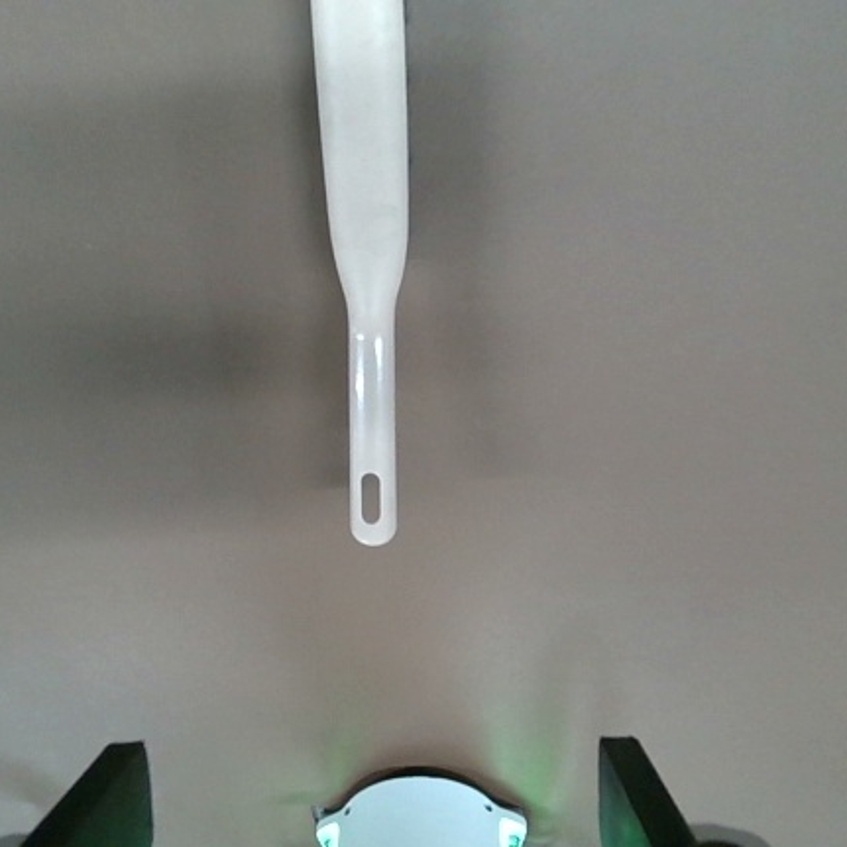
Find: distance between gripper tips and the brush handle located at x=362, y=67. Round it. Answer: That's about 28 cm.
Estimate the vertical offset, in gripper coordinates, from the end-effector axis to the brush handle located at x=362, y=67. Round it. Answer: Move 21 cm up.
